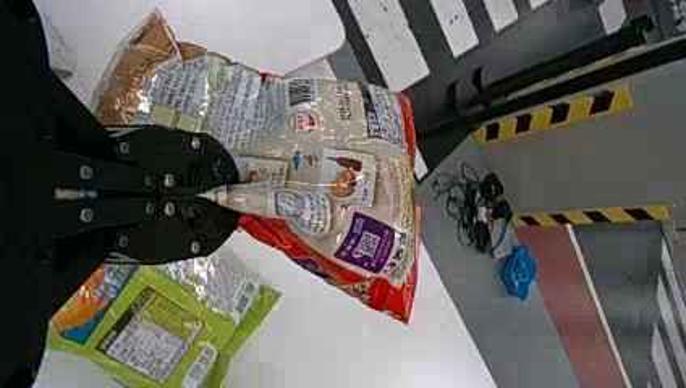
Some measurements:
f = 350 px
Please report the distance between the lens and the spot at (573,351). About 2.70 metres.
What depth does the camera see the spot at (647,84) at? About 1.64 metres.
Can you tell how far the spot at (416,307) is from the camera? About 0.61 metres.
